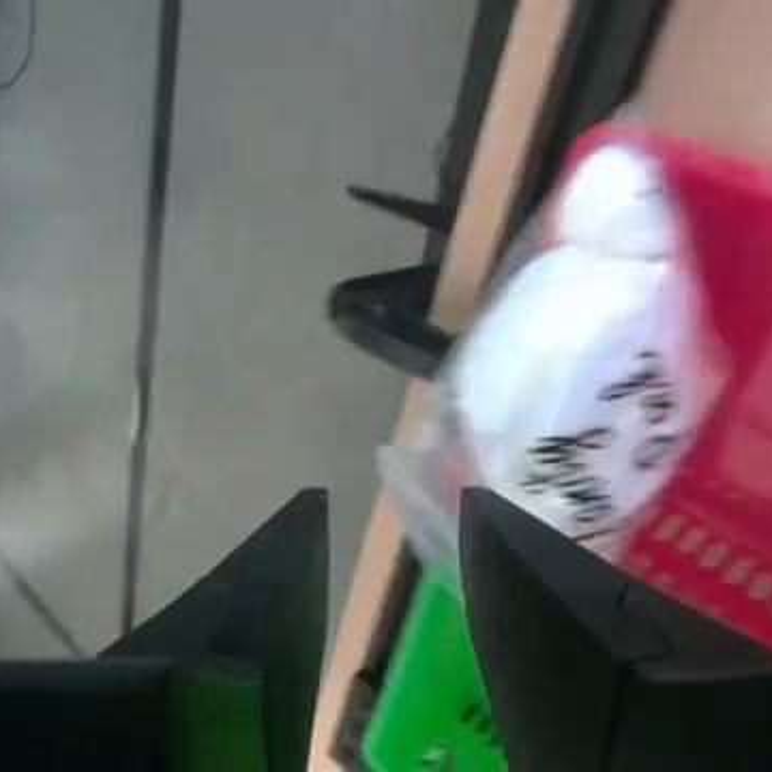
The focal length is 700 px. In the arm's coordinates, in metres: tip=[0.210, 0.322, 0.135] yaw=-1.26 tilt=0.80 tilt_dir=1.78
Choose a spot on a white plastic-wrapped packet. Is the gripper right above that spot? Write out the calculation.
White plastic-wrapped packet: pixel (582, 374)
Spot straight below the gripper: (546, 447)
Gap right in the image ≈ 0.002 m
Gap up in the image ≈ 0.014 m
Image right, in the arm's axes = (cos(yaw), sin(yaw)) = (cos(-1.26), sin(-1.26)) = (0.306, -0.952)
Image up, in the arm's axes = (-sin(yaw), cos(yaw)) = (0.952, 0.306)
Move = gap right · image right + gap up · image up = 0.002 · (0.306, -0.952) + 0.014 · (0.952, 0.306) = (0.014, 0.002) m
New position = tip + move = (0.210, 0.322) + (0.014, 0.002) = (0.224, 0.324) m
Distance to move = √(0.014² + 0.002²) = 0.014 m
Lined up (within 0.02 m)? 0.014 < 0.02, so yes
